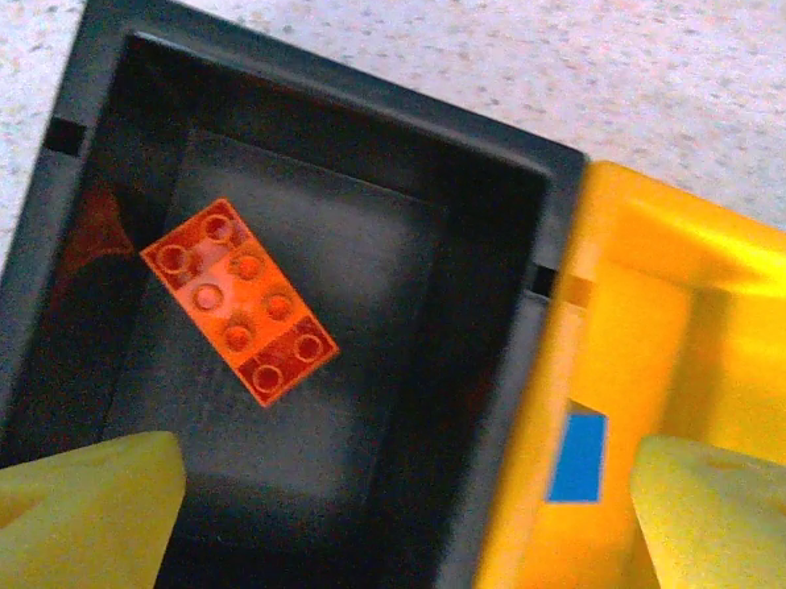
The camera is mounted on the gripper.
To spot the yellow container at (715, 299) near the beginning of an edge-to-edge sweep of the photo, should the sweep begin at the right or left edge? Answer in JSON. -> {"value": "right"}
With the camera held level facing south, which way from centre lies the orange lego at (240, 302), west or east? Answer in JSON. -> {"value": "east"}
